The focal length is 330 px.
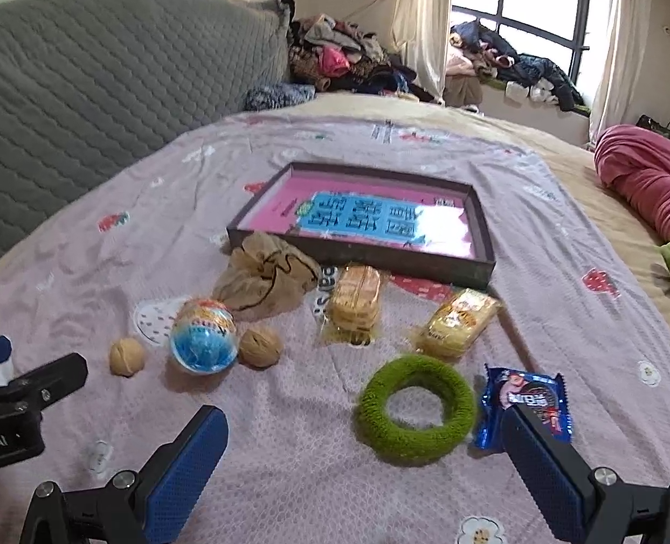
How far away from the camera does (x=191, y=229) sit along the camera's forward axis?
41.5cm

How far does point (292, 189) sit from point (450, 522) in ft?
1.579

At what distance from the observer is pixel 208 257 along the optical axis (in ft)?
1.199

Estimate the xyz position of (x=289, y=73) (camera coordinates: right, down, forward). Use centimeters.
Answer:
(-27.4, -111.3, 159.9)

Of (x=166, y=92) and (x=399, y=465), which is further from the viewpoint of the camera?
(x=166, y=92)

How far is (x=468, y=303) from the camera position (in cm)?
26.4

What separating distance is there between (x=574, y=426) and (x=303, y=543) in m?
0.212

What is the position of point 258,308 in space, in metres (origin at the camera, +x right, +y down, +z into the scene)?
(-0.067, 0.031, 0.282)

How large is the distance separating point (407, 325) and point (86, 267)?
0.398 meters

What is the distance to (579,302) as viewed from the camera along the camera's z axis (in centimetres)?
30.5

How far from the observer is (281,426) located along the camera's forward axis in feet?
0.647

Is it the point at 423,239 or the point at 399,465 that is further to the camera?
the point at 423,239

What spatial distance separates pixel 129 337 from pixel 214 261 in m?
0.143

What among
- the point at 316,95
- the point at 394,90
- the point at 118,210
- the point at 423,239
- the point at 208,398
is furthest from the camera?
the point at 394,90

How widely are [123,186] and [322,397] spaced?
0.566 metres

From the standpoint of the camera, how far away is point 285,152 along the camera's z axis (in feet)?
2.128

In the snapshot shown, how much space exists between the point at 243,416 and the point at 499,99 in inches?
117.51

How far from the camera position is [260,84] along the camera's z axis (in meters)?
1.303

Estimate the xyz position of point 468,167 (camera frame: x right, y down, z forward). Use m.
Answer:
(0.264, -0.220, 0.613)

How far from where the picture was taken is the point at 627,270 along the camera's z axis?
1.246ft

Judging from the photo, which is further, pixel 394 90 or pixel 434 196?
pixel 394 90

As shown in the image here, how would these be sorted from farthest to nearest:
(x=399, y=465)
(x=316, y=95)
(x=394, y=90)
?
1. (x=394, y=90)
2. (x=316, y=95)
3. (x=399, y=465)

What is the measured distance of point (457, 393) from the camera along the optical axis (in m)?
0.200
